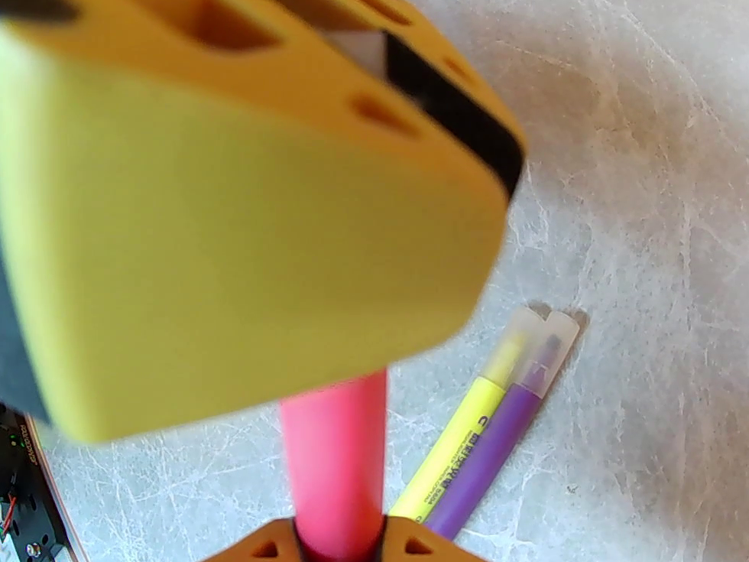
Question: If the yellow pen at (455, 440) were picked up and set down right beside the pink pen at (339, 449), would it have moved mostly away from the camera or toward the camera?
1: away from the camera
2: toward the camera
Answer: 2: toward the camera

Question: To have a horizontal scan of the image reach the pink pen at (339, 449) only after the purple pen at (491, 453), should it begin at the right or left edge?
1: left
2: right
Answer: 2: right

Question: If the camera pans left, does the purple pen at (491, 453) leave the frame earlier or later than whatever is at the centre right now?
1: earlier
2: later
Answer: 1: earlier

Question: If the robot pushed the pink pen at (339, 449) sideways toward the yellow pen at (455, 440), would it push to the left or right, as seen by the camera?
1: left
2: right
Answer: 2: right

